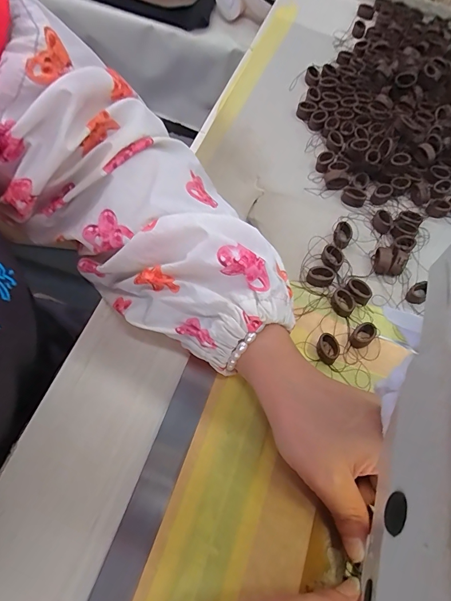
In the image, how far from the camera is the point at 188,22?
0.615 metres

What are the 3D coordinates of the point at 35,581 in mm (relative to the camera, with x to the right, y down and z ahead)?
(-100, 149, 183)

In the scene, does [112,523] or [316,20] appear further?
[316,20]

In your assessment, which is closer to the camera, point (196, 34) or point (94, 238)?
point (94, 238)

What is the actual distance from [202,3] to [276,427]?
679 mm

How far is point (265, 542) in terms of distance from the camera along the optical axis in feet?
0.625

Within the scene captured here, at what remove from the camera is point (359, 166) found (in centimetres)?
33.9

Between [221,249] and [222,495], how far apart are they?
144mm

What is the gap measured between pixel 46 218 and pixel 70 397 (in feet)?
0.372

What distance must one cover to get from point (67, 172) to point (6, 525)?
0.665 ft

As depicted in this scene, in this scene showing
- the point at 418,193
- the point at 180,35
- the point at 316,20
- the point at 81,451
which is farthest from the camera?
the point at 180,35

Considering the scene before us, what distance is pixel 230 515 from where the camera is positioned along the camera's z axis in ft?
0.649

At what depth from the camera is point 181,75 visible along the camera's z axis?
612 millimetres

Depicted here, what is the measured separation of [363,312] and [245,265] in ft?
0.401

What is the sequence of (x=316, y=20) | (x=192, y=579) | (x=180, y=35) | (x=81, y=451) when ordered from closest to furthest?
(x=192, y=579) → (x=81, y=451) → (x=316, y=20) → (x=180, y=35)

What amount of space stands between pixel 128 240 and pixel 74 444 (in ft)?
0.420

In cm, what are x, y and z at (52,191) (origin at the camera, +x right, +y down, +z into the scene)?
(-10.6, -6.5, 24.5)

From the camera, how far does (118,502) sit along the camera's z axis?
206 mm

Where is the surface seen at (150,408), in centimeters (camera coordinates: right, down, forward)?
(-4.9, 7.3, 23.5)

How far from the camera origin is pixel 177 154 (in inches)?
9.71

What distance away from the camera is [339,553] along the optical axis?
0.188m

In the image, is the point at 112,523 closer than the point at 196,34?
Yes

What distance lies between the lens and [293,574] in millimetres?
182
